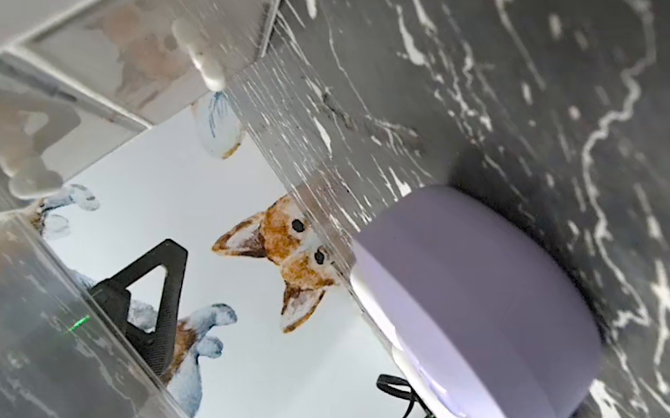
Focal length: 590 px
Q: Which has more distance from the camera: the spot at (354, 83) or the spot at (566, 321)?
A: the spot at (354, 83)
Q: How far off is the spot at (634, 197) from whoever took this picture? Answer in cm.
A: 6.7 cm
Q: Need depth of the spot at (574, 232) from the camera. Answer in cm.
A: 8.8 cm
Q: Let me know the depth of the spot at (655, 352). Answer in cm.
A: 8.8 cm
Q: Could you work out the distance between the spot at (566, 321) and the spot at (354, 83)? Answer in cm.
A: 8.1 cm
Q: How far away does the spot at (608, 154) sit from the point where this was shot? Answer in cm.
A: 6.7 cm
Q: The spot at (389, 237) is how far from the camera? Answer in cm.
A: 10.9 cm
